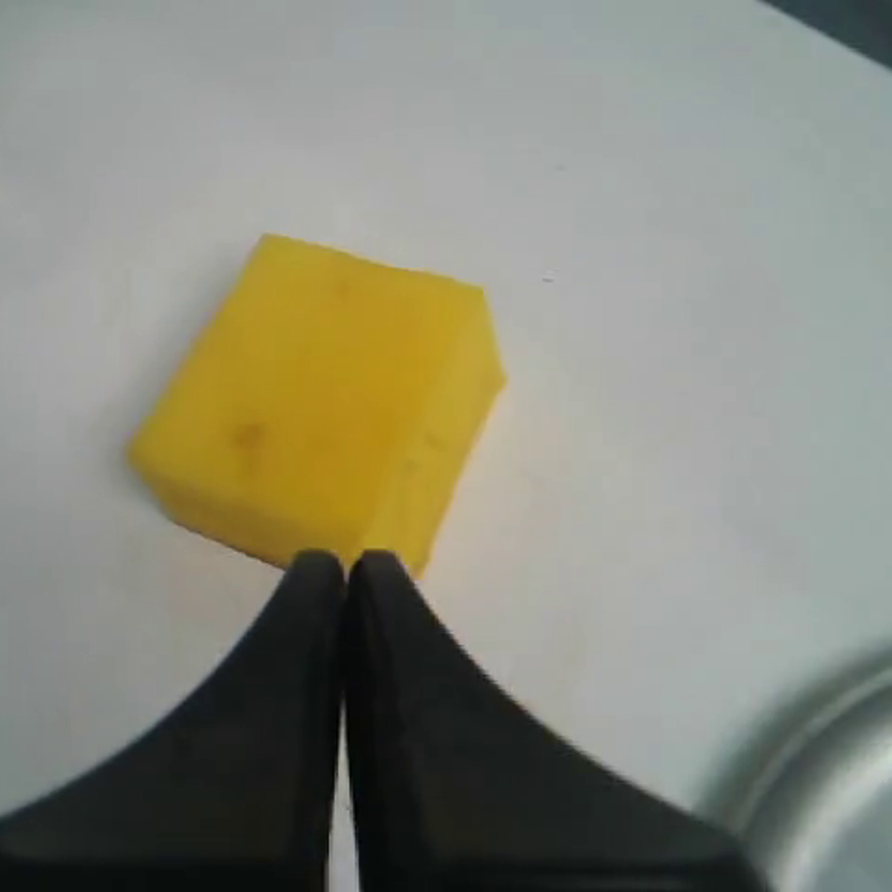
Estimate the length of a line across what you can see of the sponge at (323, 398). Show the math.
Actual size ~ 12.6 cm
Edges: (256, 556), (381, 265)
Apparent size = sqrt((381 - 256)**2 + (556 - 265)**2) = 317 px
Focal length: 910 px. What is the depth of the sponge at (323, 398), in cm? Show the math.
Distance = focal length * actual size / apparent size = 910 * 12.6 / 317 = 36.2 cm
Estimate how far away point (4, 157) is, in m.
0.550
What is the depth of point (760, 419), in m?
0.372
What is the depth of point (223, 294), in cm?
45.9
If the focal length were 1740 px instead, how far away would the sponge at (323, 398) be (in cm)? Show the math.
Distance = focal length * actual size / apparent size = 1740 * 12.6 / 317 = 69.2 cm
